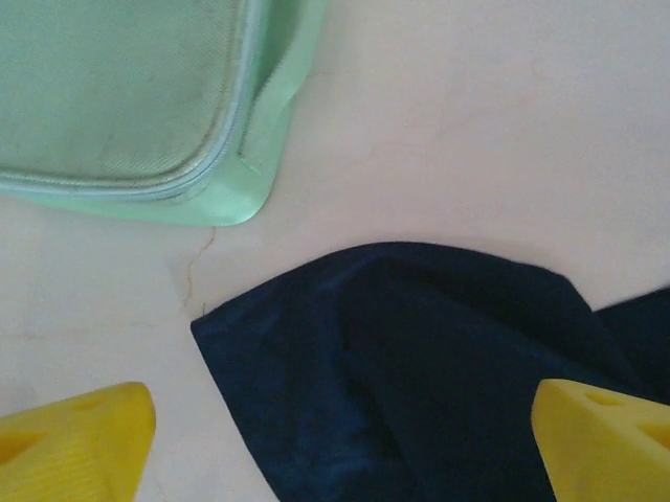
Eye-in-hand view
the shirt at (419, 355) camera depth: 9.6 in
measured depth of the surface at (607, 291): 9.1 in
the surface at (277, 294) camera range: 10.3 in
